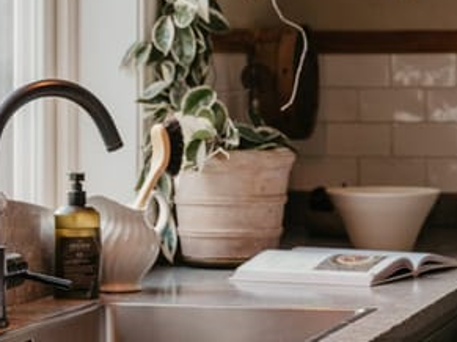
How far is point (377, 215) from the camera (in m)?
4.12
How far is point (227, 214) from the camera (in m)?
3.78
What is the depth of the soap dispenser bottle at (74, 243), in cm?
319.5
